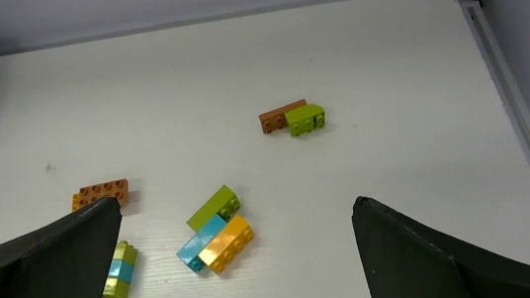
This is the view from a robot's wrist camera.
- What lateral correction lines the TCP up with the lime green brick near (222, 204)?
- 1.4 centimetres left, approximately.
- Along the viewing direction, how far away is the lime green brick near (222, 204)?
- Estimated at 44.6 centimetres.
